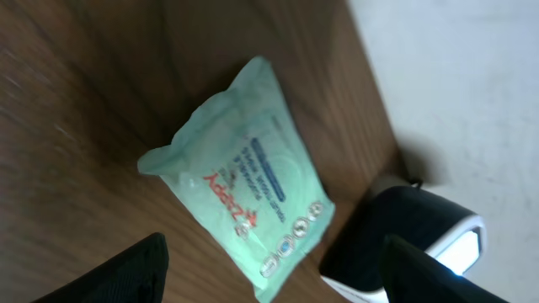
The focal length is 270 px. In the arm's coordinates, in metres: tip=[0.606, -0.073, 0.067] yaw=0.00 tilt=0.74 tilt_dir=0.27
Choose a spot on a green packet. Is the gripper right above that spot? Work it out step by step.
Green packet: at (232, 165)
Spot straight below the gripper: (199, 199)
Error right in the picture ~ 0.017 m
Error up in the picture ~ 0.014 m
Picture right, in the arm's axes = (cos(yaw), sin(yaw)) = (cos(0.00), sin(0.00)) = (1.000, 0.000)
Picture up, in the arm's axes = (-sin(yaw), cos(yaw)) = (0.000, 1.000)
Move = error right * picture right + error up * picture up = 0.017 * (1.000, 0.000) + 0.014 * (0.000, 1.000) = (0.017, 0.014) m
New position = tip + move = (0.606, -0.073) + (0.017, 0.014) = (0.623, -0.059) m
Distance to move = sqrt(0.017**2 + 0.014**2) = 0.022 m
Lined up (within 0.02 m)? 0.022 >= 0.02, so no
